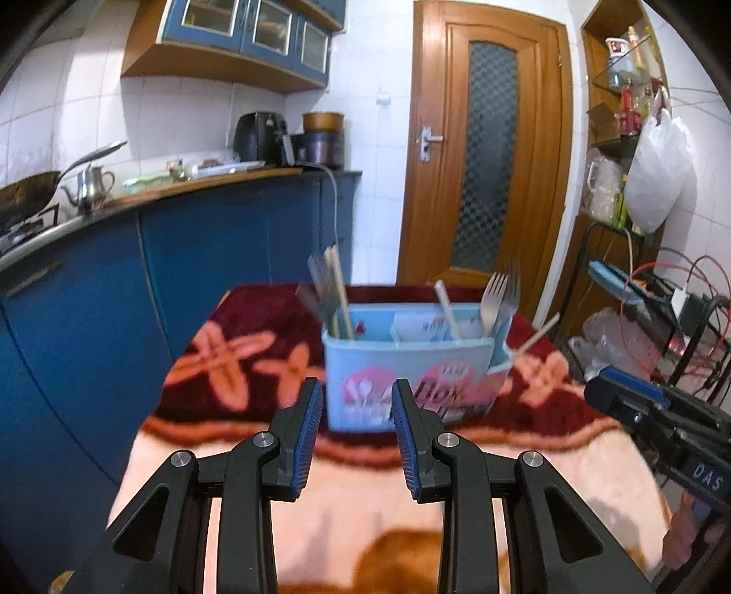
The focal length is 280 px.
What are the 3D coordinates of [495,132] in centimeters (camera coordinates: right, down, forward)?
(66.1, -88.1, 105.3)

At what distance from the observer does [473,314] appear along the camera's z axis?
28.5cm

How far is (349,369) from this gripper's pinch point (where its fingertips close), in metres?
0.094

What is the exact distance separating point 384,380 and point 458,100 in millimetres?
1412

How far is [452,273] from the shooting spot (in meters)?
1.463

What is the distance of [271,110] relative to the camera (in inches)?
50.49

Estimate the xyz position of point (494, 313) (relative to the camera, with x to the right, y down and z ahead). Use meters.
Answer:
(0.145, 0.001, 0.280)

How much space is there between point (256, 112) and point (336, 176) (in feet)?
1.670

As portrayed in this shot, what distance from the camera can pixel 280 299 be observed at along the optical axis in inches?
18.92

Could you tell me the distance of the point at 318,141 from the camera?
3.945 ft

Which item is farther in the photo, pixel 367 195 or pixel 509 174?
pixel 367 195

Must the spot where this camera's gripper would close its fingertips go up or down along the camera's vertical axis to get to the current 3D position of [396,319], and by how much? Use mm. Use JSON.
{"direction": "up", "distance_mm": 28}

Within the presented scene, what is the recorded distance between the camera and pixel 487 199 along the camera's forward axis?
123.4 centimetres

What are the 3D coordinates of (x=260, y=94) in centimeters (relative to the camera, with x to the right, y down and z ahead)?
(-55.3, -121.8, 115.1)

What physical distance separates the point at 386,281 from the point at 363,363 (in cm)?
151.7

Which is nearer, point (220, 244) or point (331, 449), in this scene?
point (331, 449)

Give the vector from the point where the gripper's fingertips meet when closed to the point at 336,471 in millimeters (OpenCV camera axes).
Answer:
(-20, 103, 88)

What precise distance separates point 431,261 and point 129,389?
143.6cm

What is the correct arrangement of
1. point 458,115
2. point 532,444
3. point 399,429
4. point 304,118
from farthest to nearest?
1. point 304,118
2. point 458,115
3. point 532,444
4. point 399,429

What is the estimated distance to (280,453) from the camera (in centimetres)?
7.5

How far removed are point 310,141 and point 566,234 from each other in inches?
54.64

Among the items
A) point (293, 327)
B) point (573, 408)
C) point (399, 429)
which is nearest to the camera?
point (399, 429)

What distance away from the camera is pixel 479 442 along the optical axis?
24.6 cm

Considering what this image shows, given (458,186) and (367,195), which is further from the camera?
(367,195)

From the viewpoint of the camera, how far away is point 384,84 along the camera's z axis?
114.7 cm

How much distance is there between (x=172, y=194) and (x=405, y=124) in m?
1.218

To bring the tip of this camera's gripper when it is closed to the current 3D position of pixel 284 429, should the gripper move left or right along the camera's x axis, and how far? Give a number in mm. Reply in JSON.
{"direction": "left", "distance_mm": 25}
